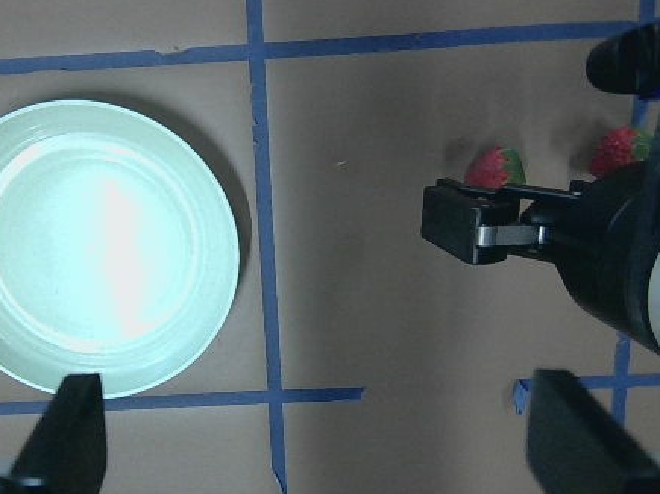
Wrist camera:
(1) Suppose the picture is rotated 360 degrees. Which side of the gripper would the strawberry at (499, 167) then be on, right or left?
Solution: Right.
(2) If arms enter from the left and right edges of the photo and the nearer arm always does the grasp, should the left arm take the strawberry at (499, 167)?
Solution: No.
